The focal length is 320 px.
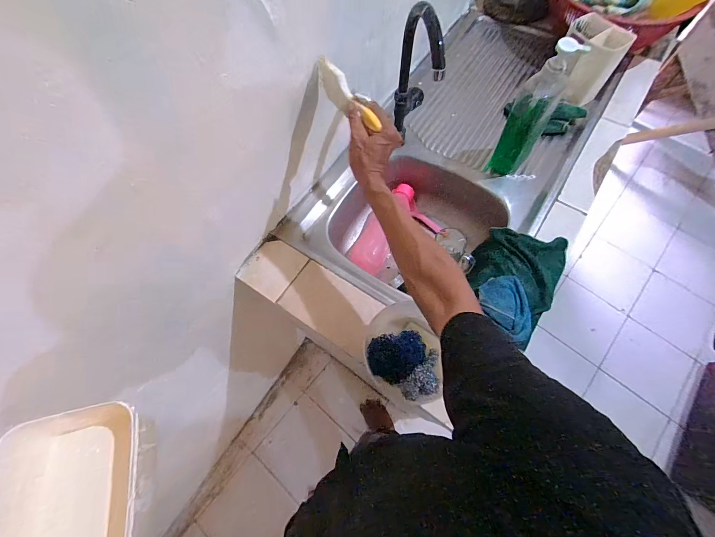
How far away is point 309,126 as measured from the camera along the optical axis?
64.2 cm

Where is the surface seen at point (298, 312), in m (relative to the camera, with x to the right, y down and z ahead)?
(-0.120, 0.089, 0.652)

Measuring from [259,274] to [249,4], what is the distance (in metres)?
0.451

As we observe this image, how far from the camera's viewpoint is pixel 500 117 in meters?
0.820

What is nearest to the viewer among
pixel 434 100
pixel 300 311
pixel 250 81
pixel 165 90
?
pixel 165 90

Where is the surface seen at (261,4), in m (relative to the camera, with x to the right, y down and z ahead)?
(-0.126, -0.345, 0.416)

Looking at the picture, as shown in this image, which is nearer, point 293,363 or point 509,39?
point 509,39

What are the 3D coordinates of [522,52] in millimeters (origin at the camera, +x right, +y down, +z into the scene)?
(459, -599, 885)

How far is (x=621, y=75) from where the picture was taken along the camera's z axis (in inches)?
31.84

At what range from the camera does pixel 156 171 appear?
0.416 meters

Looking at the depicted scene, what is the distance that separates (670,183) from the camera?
1563mm

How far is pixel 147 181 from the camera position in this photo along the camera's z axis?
1.357 feet

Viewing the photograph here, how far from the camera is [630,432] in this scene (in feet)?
4.187

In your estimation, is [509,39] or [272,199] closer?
[272,199]

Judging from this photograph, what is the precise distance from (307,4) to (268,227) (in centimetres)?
40.0

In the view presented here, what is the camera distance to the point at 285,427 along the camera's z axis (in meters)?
1.269

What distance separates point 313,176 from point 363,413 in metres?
0.960

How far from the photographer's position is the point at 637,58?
2.653 feet

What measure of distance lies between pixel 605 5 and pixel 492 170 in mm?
478

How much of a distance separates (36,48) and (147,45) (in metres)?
0.097

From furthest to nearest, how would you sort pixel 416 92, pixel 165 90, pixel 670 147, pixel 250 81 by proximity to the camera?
pixel 670 147 > pixel 416 92 > pixel 250 81 > pixel 165 90

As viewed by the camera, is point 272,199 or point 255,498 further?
point 255,498

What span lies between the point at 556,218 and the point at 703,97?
3.974 ft
